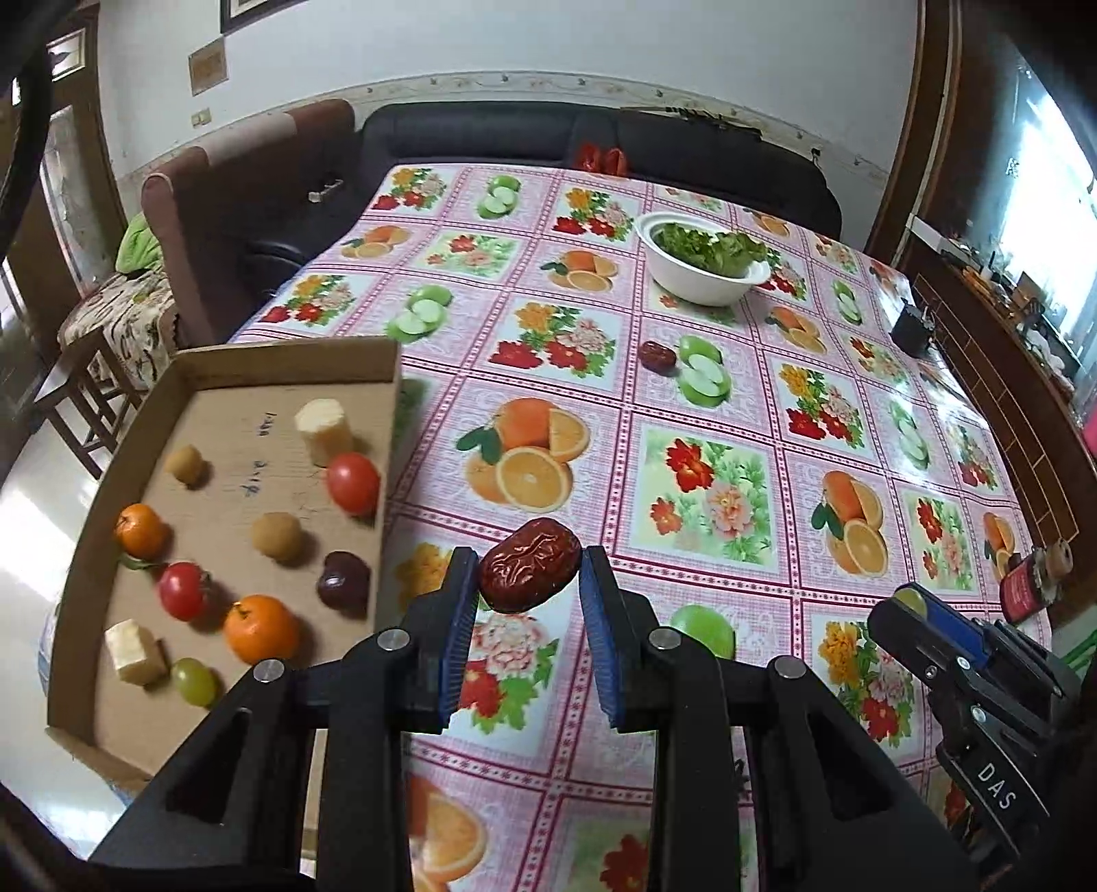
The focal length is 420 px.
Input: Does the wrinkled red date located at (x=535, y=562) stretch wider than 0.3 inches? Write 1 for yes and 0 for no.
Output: 1
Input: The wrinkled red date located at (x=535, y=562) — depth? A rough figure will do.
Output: 4 inches
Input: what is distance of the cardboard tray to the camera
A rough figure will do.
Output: 11 inches
